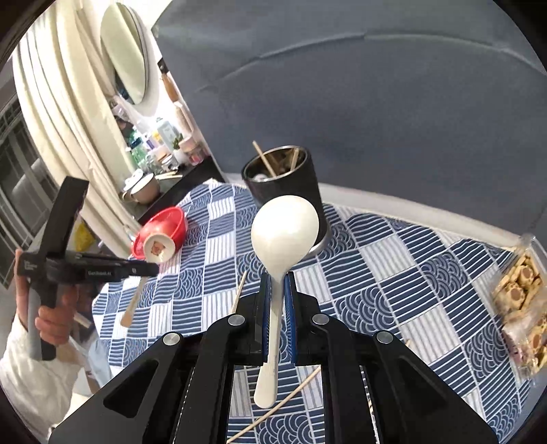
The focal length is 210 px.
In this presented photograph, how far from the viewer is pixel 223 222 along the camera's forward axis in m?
0.504

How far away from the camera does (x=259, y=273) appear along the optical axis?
36.3cm

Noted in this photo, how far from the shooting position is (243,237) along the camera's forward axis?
0.443m

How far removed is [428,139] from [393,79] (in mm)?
106

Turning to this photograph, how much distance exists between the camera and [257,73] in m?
0.340

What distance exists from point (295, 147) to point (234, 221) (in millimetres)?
250

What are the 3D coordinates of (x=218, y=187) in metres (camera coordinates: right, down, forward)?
(-0.164, -0.119, 0.621)

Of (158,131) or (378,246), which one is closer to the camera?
(378,246)

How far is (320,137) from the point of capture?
0.379 m

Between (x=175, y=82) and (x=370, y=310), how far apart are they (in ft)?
2.543

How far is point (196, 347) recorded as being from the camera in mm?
69

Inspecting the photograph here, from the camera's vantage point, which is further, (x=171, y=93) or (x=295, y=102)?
(x=171, y=93)

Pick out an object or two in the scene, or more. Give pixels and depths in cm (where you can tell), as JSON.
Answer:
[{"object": "clear snack bag", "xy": [520, 301]}, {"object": "black utensil holder", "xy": [284, 184], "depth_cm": 26.6}, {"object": "grey sofa", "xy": [376, 102], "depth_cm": 25.5}]

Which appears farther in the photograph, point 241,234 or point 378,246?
point 241,234

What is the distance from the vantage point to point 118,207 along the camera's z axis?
922 millimetres

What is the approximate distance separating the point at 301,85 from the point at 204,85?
298 millimetres

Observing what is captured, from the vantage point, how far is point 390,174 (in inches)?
13.20

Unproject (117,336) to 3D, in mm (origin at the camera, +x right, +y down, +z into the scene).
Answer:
(-364, 256, 342)
